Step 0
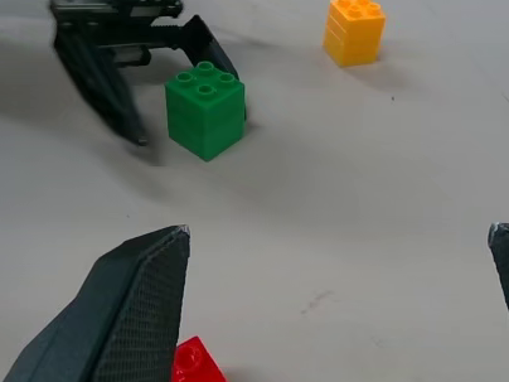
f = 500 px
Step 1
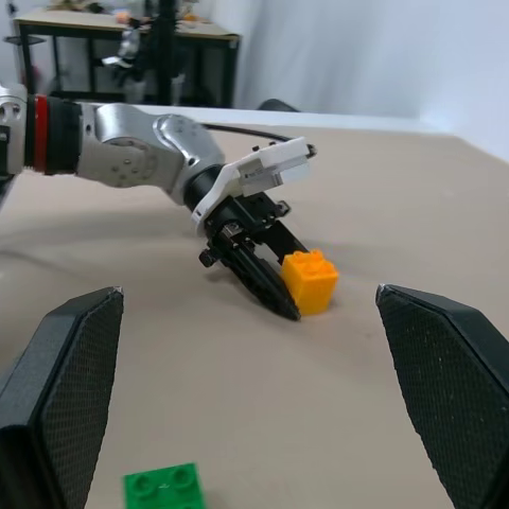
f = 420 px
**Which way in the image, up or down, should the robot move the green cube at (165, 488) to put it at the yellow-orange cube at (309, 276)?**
up

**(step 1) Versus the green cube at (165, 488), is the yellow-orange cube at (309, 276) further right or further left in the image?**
right

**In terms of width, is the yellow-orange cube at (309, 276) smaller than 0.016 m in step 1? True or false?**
false

